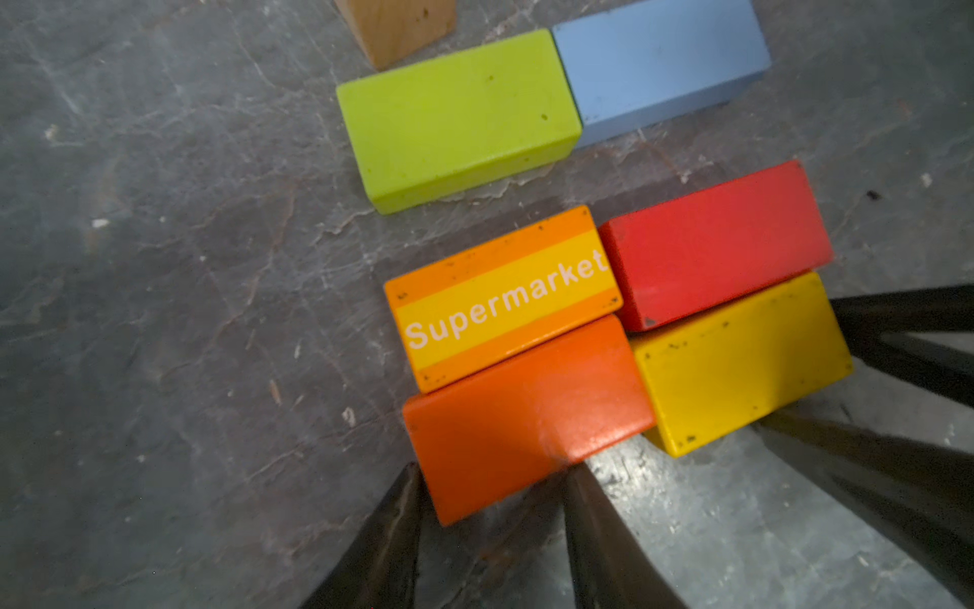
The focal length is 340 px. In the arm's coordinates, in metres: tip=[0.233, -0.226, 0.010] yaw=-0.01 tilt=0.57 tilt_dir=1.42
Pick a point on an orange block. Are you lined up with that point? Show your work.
Orange block: at (526, 416)
Going straight down, the gripper lands at: (491, 487)
Offset right in the picture ≈ 0.008 m
Offset up in the picture ≈ 0.021 m
Picture right, in the arm's axes = (cos(yaw), sin(yaw)) = (cos(-0.01), sin(-0.01)) = (1.000, -0.010)
Picture up, in the arm's axes = (-sin(yaw), cos(yaw)) = (0.010, 1.000)
Move = offset right × picture right + offset up × picture up = 0.008 × (1.000, -0.010) + 0.021 × (0.010, 1.000) = (0.008, 0.021) m
New position = tip + move = (0.233, -0.226) + (0.008, 0.021) = (0.241, -0.205) m
Length of the move = √(0.008² + 0.021²) = 0.022 m
Lined up (within 0.02 m)? 0.022 ≥ 0.02, so no
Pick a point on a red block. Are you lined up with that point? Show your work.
Red block: at (716, 242)
Going straight down, the gripper lands at: (491, 487)
Offset right in the picture ≈ 0.061 m
Offset up in the picture ≈ 0.064 m
Picture right, in the arm's axes = (cos(yaw), sin(yaw)) = (cos(-0.01), sin(-0.01)) = (1.000, -0.010)
Picture up, in the arm's axes = (-sin(yaw), cos(yaw)) = (0.010, 1.000)
Move = offset right × picture right + offset up × picture up = 0.061 × (1.000, -0.010) + 0.064 × (0.010, 1.000) = (0.062, 0.063) m
New position = tip + move = (0.233, -0.226) + (0.062, 0.063) = (0.295, -0.163) m
Length of the move = √(0.062² + 0.063²) = 0.088 m
Lined up (within 0.02 m)? 0.088 ≥ 0.02, so no
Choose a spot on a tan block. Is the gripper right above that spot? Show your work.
Tan block: at (399, 26)
Going straight down, the gripper lands at: (491, 487)
Offset right in the picture ≈ -0.026 m
Offset up in the picture ≈ 0.120 m
Picture right, in the arm's axes = (cos(yaw), sin(yaw)) = (cos(-0.01), sin(-0.01)) = (1.000, -0.010)
Picture up, in the arm's axes = (-sin(yaw), cos(yaw)) = (0.010, 1.000)
Move = offset right × picture right + offset up × picture up = -0.026 × (1.000, -0.010) + 0.120 × (0.010, 1.000) = (-0.025, 0.120) m
New position = tip + move = (0.233, -0.226) + (-0.025, 0.120) = (0.208, -0.106) m
Length of the move = √((-0.025)² + 0.120²) = 0.123 m
Lined up (within 0.02 m)? 0.123 ≥ 0.02, so no
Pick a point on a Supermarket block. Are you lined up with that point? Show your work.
Supermarket block: at (503, 298)
Going straight down, the gripper lands at: (491, 487)
Offset right in the picture ≈ 0.003 m
Offset up in the picture ≈ 0.049 m
Picture right, in the arm's axes = (cos(yaw), sin(yaw)) = (cos(-0.01), sin(-0.01)) = (1.000, -0.010)
Picture up, in the arm's axes = (-sin(yaw), cos(yaw)) = (0.010, 1.000)
Move = offset right × picture right + offset up × picture up = 0.003 × (1.000, -0.010) + 0.049 × (0.010, 1.000) = (0.003, 0.049) m
New position = tip + move = (0.233, -0.226) + (0.003, 0.049) = (0.236, -0.177) m
Length of the move = √(0.003² + 0.049²) = 0.049 m
Lined up (within 0.02 m)? 0.049 ≥ 0.02, so no
